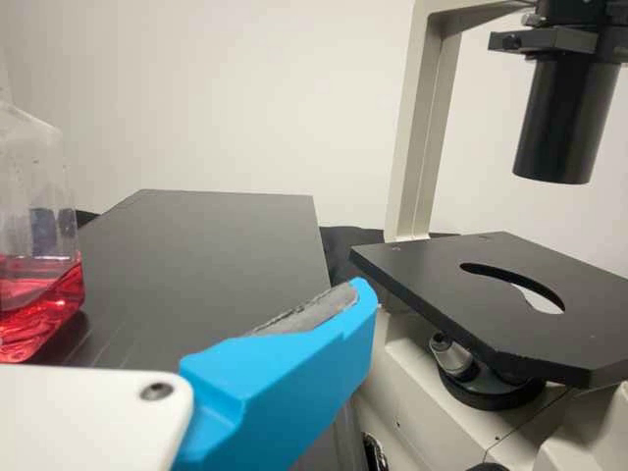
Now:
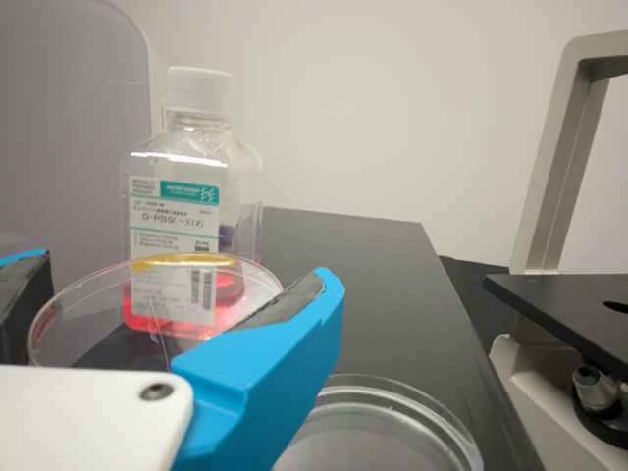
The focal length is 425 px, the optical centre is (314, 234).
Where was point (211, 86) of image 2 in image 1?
out of view
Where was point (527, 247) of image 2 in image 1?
[396, 214]
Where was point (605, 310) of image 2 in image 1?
[461, 273]
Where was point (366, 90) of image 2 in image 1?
[255, 56]
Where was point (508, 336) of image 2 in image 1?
[380, 306]
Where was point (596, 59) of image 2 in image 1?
[443, 13]
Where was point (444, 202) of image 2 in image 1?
[344, 171]
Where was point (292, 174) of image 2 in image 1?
[185, 149]
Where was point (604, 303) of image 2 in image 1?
[461, 266]
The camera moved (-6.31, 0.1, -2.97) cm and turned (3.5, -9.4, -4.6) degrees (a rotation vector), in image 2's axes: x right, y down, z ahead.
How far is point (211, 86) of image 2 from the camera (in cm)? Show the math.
Same point in image 1: out of view, so can't triangulate
Depth by eye ~ 24.8 cm
